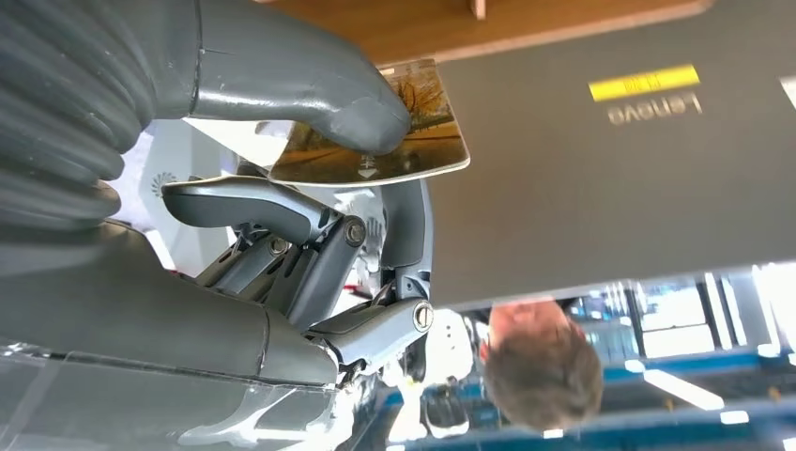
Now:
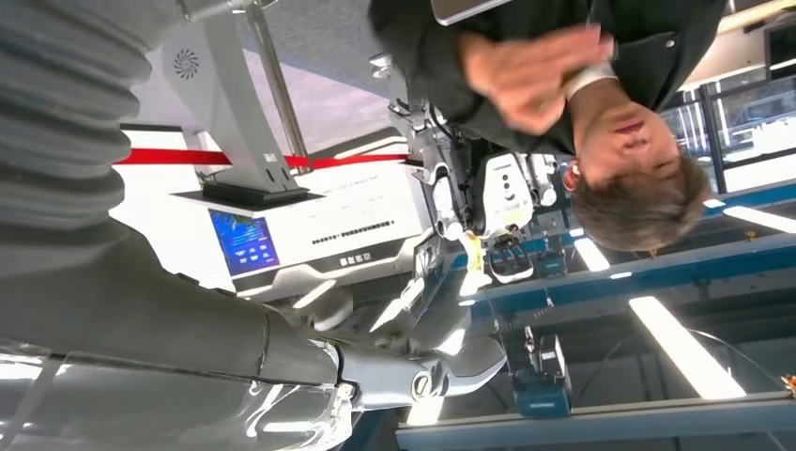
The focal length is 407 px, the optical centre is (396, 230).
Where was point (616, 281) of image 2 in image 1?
[548, 440]
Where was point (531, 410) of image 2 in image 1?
out of view
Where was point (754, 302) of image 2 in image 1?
out of view
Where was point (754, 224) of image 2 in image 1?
[669, 393]
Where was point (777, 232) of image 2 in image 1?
[691, 405]
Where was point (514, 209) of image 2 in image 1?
[455, 360]
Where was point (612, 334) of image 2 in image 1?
out of view
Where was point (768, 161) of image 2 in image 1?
[677, 333]
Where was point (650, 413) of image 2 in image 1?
out of view
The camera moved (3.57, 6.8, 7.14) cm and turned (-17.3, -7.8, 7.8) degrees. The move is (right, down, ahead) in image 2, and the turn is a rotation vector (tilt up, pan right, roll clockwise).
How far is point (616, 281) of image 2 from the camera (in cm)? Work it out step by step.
In image 1: (548, 440)
Lens distortion: small
Corrected for the turn = (548, 440) rotated by (17.3, 7.8, -7.8) degrees = (615, 285)
Shift in y = 285 − 281 = 4 px, too small to triangulate
Depth by eye ≈ 374.6 cm
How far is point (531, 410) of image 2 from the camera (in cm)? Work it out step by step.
In image 1: out of view, so can't triangulate
Depth by eye ≈ 209.9 cm
